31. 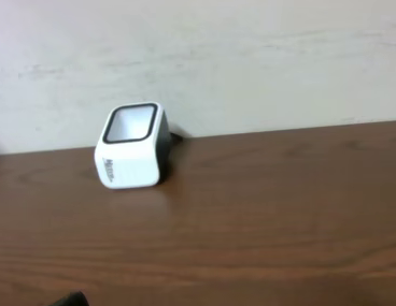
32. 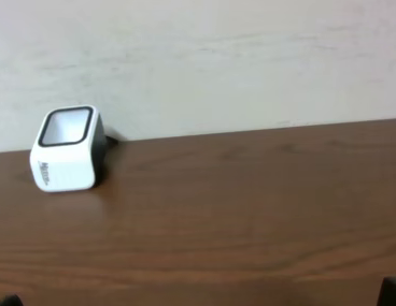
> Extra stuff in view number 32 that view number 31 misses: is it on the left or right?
right
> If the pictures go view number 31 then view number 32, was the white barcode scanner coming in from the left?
no
